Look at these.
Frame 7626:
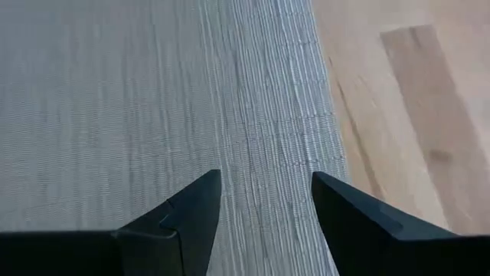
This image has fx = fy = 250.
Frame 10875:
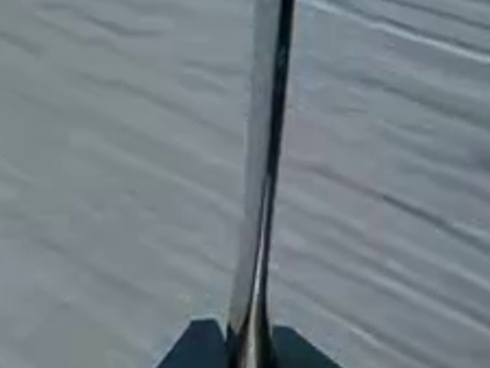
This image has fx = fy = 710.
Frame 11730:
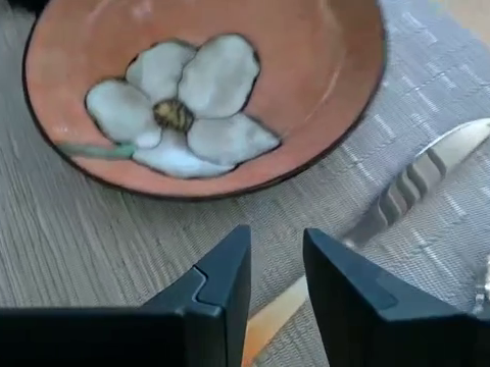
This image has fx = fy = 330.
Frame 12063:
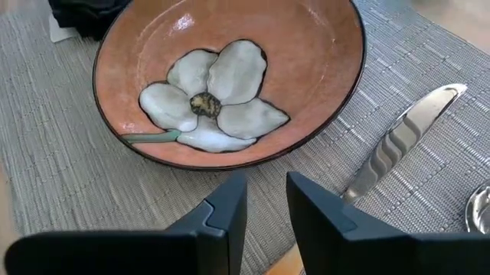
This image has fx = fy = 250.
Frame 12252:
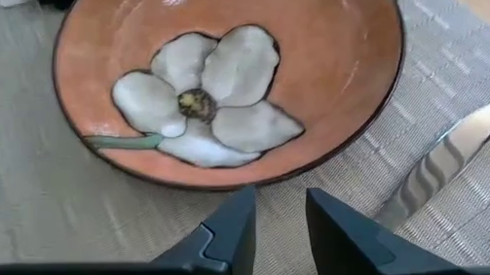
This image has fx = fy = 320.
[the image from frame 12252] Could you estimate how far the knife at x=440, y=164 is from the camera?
Close to 6.7 inches.
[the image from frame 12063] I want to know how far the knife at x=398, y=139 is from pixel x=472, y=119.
Around 2.1 inches.
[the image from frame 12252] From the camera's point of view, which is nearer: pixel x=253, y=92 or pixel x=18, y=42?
Pixel x=253, y=92, I think.
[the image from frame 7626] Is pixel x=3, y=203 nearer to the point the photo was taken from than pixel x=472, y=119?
yes
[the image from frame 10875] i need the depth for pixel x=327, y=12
Roughly 5.7 inches.
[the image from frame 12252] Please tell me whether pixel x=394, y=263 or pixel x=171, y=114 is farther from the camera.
That's pixel x=171, y=114.
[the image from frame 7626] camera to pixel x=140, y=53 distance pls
6.9 inches, roughly.
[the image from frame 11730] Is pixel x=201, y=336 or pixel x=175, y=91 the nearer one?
pixel x=201, y=336
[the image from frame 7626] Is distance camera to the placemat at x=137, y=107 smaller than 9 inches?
yes
